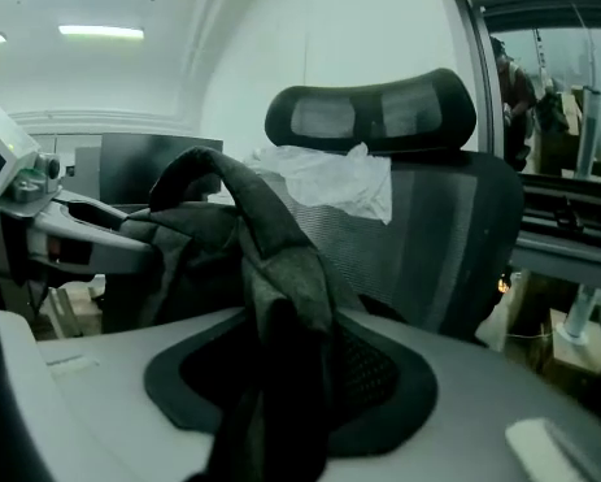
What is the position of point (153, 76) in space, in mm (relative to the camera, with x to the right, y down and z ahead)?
(-2361, -2543, 2004)

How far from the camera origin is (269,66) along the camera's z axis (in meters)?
0.83

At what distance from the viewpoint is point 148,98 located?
2160 mm

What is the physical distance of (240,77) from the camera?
118.8 centimetres

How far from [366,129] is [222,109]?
1.92m

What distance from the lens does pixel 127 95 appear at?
1.95 m

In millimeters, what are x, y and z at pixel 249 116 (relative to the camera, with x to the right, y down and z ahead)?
(-323, -785, 1072)

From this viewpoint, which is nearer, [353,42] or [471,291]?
[471,291]

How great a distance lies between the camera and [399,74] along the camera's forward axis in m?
0.34

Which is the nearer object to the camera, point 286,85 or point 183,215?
point 183,215

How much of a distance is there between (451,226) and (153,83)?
3.99 meters

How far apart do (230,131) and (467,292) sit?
1736mm

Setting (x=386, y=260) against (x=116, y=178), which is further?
(x=116, y=178)

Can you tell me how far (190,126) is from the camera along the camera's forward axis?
112.14 inches

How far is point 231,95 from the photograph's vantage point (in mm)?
1365

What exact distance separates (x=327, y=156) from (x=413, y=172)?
0.14 metres

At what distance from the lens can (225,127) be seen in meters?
1.52

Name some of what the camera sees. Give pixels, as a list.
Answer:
- dark strap (273, 277)
